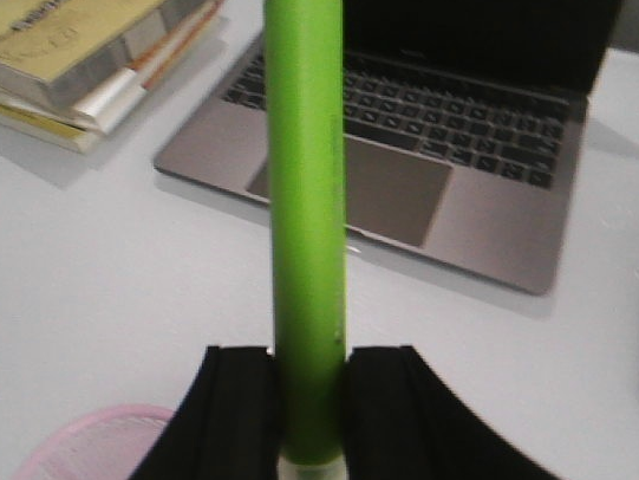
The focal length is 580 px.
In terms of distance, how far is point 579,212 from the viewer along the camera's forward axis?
0.43 m

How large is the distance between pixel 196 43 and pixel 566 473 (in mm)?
464

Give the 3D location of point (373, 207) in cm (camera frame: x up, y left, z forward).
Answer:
(2.4, -3.9, 42.4)

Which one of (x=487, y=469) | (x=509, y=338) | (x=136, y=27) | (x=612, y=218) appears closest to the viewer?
(x=487, y=469)

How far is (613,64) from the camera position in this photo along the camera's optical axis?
53.8 cm

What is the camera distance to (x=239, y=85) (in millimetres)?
512

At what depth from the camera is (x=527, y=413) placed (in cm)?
33.6

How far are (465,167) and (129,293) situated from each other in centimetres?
26.3

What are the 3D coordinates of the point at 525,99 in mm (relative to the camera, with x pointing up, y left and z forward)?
(118, -173, 497)

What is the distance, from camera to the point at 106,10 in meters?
0.48

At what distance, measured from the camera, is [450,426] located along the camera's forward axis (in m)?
0.09

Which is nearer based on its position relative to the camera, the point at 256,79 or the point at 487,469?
the point at 487,469

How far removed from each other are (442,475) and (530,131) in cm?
43.6

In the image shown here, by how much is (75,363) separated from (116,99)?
222 mm

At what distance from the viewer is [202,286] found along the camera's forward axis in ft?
1.29

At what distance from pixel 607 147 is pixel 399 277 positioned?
8.45 inches

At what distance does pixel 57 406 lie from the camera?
0.34 meters

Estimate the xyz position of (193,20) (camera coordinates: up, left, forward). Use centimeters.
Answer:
(20.3, 11.7, 53.7)

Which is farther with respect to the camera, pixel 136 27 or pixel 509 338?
pixel 136 27

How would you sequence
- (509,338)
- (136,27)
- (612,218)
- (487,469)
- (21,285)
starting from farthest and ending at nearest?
(136,27) → (612,218) → (21,285) → (509,338) → (487,469)

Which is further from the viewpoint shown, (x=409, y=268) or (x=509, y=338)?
(x=409, y=268)

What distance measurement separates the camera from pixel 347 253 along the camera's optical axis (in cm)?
40.8

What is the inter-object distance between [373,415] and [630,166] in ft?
1.44
